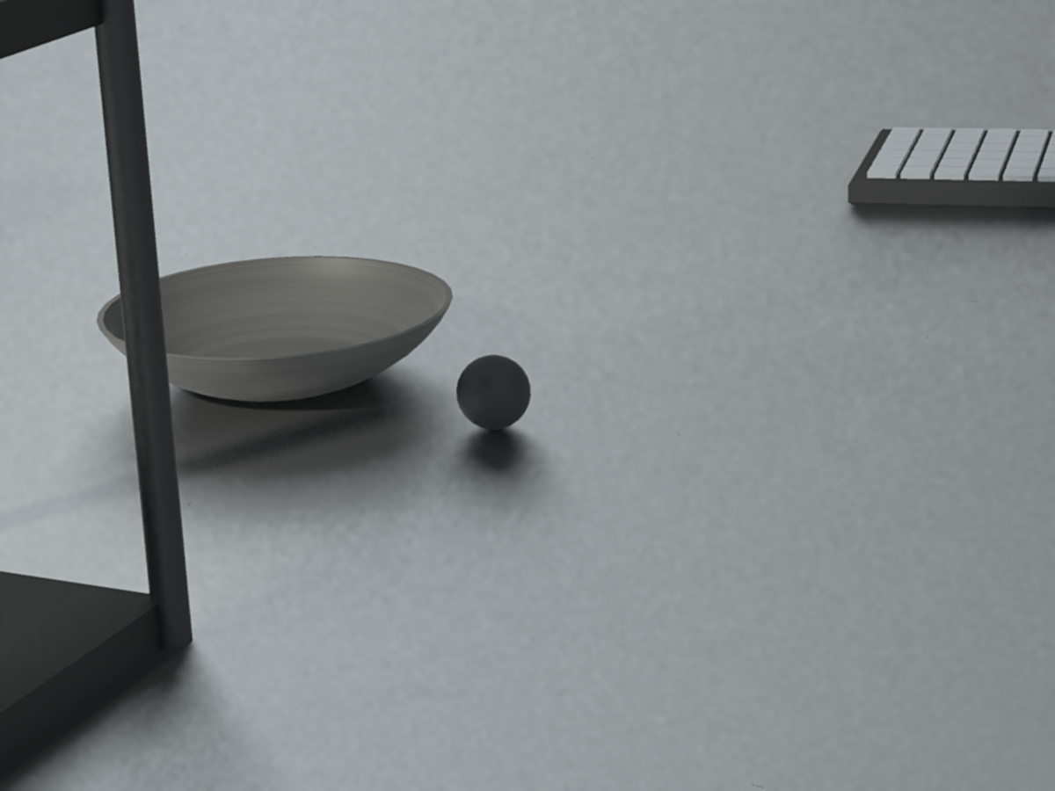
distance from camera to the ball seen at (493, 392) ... 1195 mm
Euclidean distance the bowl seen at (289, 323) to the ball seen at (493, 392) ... 190 mm
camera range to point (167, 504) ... 984 mm
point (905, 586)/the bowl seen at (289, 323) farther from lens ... The bowl seen at (289, 323)
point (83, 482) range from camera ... 1174 mm
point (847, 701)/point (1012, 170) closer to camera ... Point (847, 701)
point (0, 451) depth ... 1217 mm
